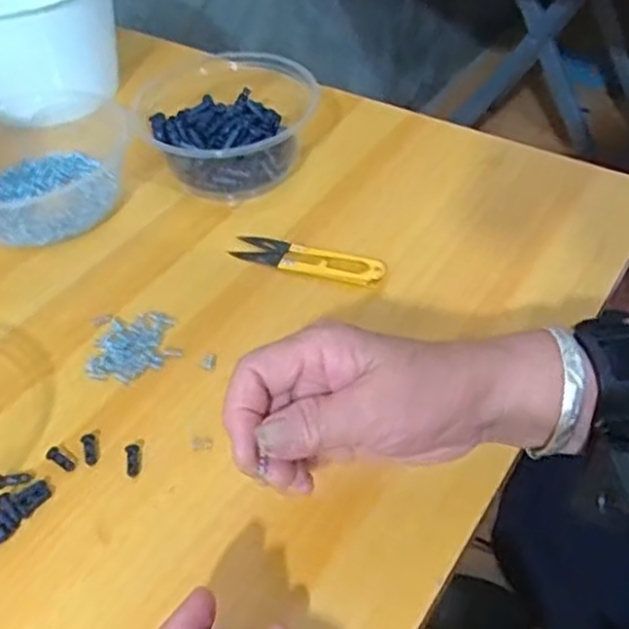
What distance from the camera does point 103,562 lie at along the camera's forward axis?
0.34 meters

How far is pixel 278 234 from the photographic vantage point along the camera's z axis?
48.3cm

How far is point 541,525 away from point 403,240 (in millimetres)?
221

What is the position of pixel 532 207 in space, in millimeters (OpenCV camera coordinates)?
(147, -72, 489)

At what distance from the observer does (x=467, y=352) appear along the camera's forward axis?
0.30 meters

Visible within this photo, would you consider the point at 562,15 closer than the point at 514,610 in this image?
No

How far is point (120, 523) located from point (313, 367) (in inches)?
5.24

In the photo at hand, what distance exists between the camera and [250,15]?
86.9 centimetres

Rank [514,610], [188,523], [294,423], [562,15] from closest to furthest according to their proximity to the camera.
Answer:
1. [294,423]
2. [188,523]
3. [514,610]
4. [562,15]

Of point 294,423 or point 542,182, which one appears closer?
point 294,423

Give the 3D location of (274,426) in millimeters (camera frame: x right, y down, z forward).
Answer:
(-16, 44, 294)

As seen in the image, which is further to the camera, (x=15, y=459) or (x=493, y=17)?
(x=493, y=17)

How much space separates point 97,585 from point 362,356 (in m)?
0.16

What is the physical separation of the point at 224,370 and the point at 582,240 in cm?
24.3

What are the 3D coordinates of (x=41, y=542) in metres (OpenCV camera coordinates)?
(-0.129, 0.107, 0.350)

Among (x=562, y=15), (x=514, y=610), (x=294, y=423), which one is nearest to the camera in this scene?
(x=294, y=423)

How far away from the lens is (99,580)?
337 millimetres

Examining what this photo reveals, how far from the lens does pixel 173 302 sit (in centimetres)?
44.8

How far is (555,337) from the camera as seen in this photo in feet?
1.03

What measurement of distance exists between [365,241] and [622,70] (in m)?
0.89

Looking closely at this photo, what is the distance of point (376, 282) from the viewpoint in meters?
0.44

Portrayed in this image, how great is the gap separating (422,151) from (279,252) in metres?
0.14

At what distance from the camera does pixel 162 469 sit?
37.2cm
